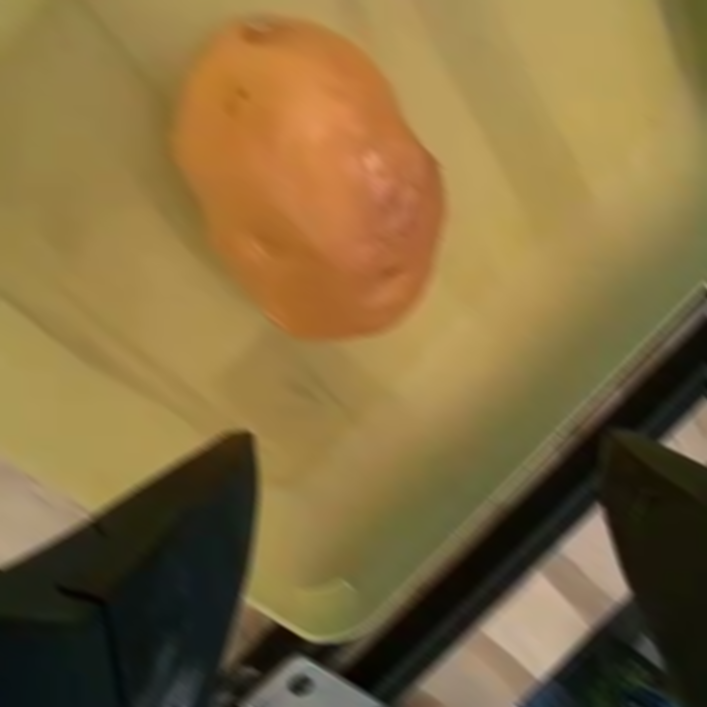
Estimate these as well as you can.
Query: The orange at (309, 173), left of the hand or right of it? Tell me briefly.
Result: Going by the photo, left.
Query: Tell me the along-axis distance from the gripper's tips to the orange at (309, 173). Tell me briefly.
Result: Approx. 6.5 centimeters.
